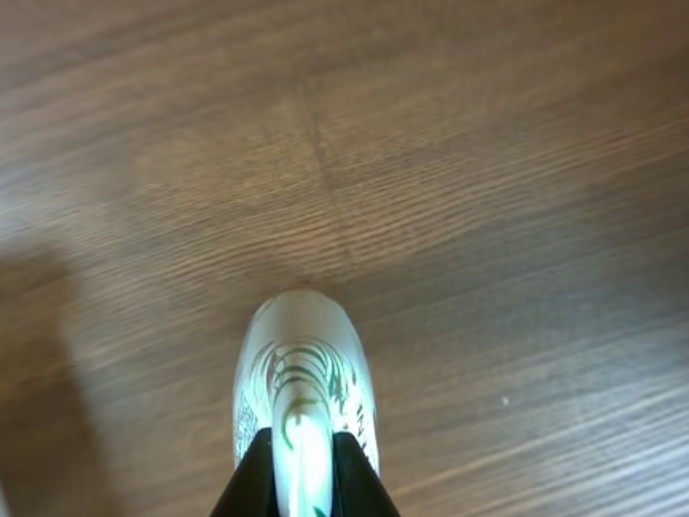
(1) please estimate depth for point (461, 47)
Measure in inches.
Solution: That's 10.9 in.
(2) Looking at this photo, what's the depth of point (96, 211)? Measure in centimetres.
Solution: Point (96, 211) sits about 26.5 cm away.
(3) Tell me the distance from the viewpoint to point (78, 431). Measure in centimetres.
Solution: 26.9 cm from the camera.
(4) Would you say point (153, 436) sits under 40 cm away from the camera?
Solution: Yes.
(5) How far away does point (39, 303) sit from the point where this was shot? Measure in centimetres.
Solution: The camera is 26.5 cm from point (39, 303).
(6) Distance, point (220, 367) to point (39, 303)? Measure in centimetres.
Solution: approx 10.2 cm
